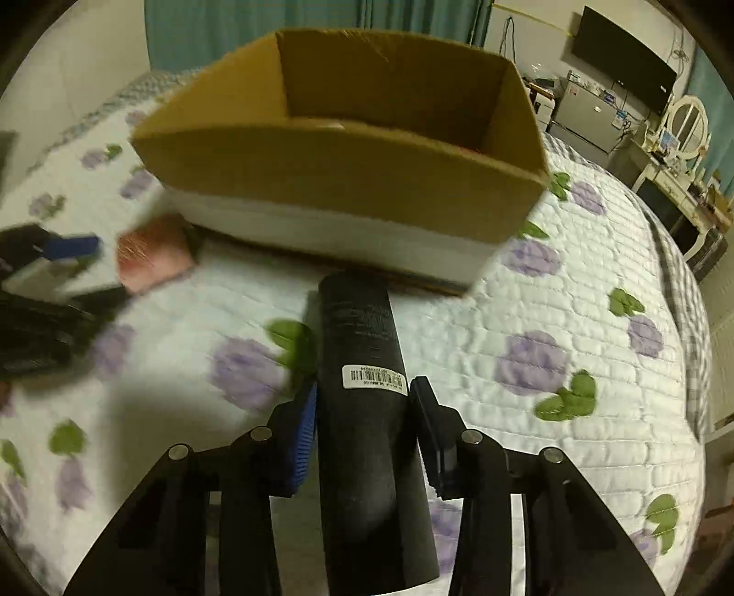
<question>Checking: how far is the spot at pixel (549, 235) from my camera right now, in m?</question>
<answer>0.19 meters</answer>
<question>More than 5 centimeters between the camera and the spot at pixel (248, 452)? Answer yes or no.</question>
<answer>Yes</answer>
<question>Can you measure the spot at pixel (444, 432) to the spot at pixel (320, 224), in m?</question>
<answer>0.11 meters</answer>
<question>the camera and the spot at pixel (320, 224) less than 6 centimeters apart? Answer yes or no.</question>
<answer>No</answer>
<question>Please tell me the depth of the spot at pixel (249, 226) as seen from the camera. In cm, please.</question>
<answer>15 centimeters</answer>
